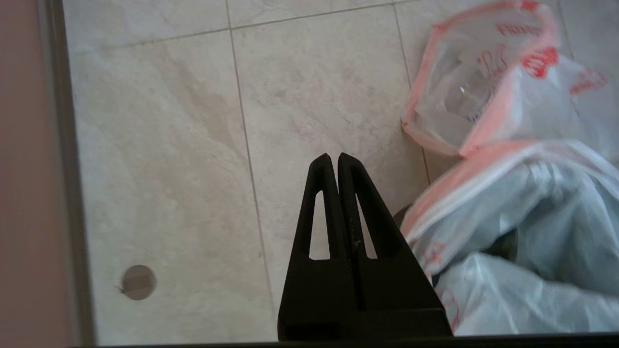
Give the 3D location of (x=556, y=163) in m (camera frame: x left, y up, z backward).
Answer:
(-0.204, 0.013, -0.259)

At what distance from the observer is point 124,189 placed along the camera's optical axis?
22.56 inches

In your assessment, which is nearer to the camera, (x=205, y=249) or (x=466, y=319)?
(x=466, y=319)

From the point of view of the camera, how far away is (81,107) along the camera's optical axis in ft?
1.940

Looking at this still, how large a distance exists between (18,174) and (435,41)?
68.3 cm

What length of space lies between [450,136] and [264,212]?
33.5cm

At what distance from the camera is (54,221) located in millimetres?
522

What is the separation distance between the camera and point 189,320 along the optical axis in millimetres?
545

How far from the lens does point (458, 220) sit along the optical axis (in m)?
0.272

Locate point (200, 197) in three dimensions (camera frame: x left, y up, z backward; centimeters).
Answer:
(19.8, -3.4, -56.7)

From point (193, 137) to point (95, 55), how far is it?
25.7 centimetres

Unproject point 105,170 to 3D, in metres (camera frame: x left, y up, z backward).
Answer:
(0.380, 0.016, -0.578)

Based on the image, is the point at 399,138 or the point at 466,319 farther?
the point at 399,138

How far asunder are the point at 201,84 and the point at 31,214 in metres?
0.342

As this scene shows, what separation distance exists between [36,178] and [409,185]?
0.618 meters

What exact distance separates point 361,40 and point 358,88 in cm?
9.2

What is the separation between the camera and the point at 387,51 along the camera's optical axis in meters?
0.576

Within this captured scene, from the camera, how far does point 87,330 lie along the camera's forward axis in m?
0.539

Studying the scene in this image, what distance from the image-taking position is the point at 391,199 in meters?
0.553

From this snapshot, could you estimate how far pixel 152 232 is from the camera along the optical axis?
56.4 cm
